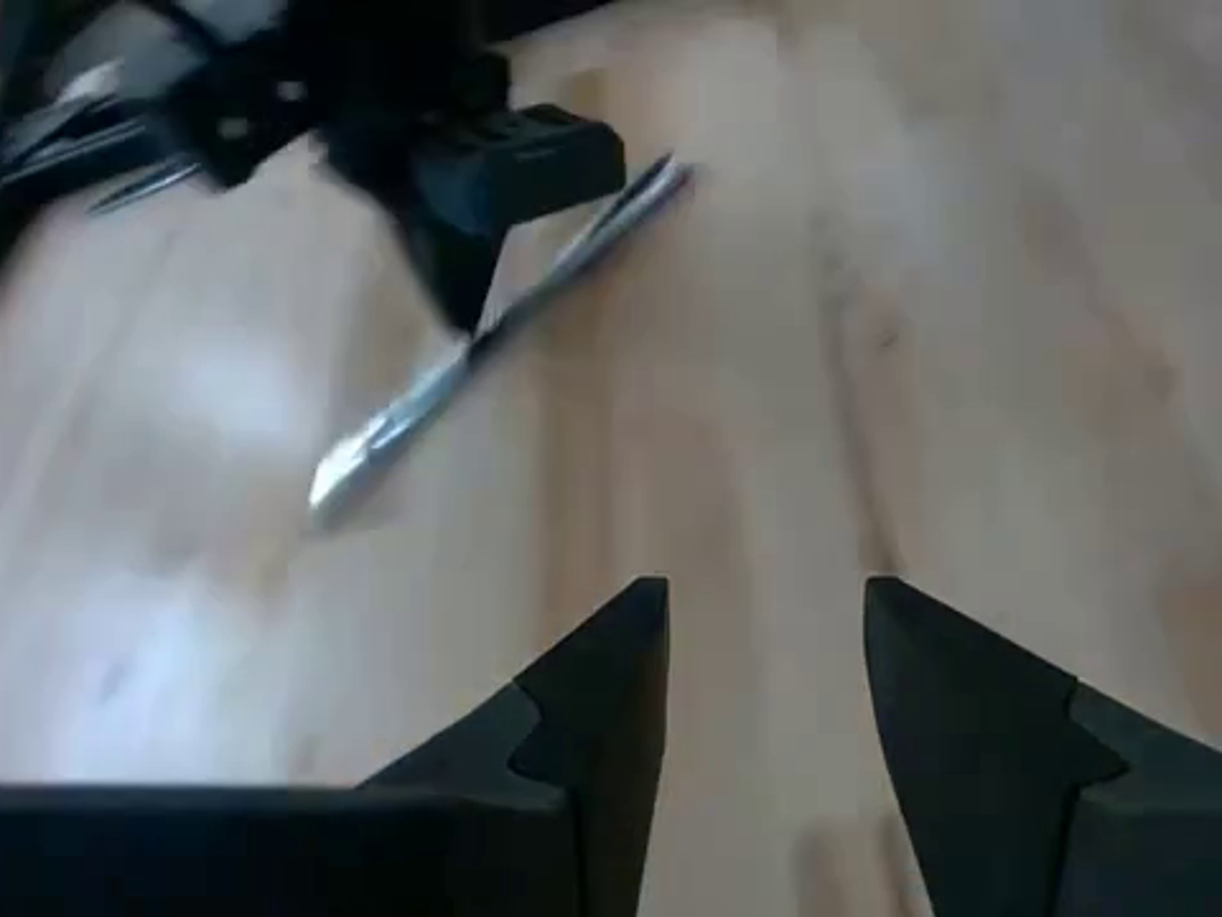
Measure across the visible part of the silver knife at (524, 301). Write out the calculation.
True size ≈ 21.9 cm
Opposite edges: (306, 513), (672, 158)
Size in pixels = √((672 − 306)² + (513 − 158)²) = 510 px
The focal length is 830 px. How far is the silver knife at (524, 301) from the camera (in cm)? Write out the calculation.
Depth = focal length × true size ÷ size in pixels = 830 × 21.9 ÷ 510 = 35.6 cm
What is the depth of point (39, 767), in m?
0.291
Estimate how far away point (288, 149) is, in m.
0.486
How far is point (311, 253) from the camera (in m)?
0.420
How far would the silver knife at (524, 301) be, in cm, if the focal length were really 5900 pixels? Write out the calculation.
Depth = focal length × true size ÷ size in pixels = 5900 × 21.9 ÷ 510 = 253.4 cm
